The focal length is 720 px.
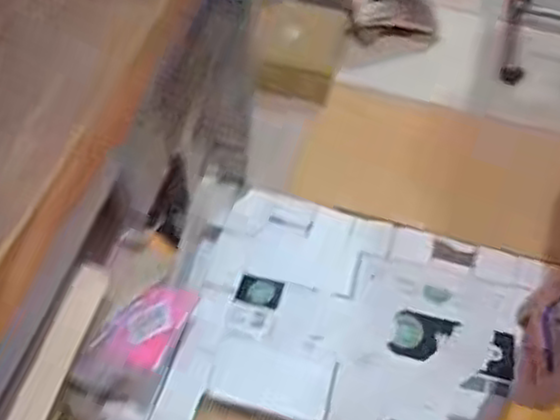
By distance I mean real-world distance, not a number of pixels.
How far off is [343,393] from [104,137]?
85.2cm

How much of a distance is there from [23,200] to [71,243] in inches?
3.48

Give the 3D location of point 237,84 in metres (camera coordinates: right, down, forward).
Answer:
(-0.086, -0.256, 1.475)

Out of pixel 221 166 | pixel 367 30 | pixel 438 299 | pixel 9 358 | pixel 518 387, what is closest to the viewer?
pixel 9 358

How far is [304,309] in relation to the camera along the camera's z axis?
1560 millimetres

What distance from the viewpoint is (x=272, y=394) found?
146.5 cm

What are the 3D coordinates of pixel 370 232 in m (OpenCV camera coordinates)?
(0.214, 0.053, 1.692)

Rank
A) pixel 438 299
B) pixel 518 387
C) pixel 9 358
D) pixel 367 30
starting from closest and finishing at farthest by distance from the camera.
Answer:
1. pixel 9 358
2. pixel 518 387
3. pixel 438 299
4. pixel 367 30

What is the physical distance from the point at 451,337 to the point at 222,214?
0.612m

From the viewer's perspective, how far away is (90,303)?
34.99 inches

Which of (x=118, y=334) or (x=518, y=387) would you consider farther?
(x=518, y=387)

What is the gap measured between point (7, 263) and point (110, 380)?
1.337 feet

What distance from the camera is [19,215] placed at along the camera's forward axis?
27.62 inches

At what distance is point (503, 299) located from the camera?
157.5 centimetres

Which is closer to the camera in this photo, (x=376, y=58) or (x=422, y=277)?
(x=422, y=277)

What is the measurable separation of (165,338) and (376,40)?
3.910ft

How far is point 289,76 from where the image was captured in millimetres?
1975

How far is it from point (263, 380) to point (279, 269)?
0.251 metres

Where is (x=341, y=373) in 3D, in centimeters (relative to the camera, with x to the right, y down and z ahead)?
(12.6, 33.6, 147.1)

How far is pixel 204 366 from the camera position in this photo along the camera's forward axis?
4.755 feet

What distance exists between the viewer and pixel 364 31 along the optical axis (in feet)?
6.477

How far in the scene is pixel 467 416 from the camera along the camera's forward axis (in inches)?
55.76
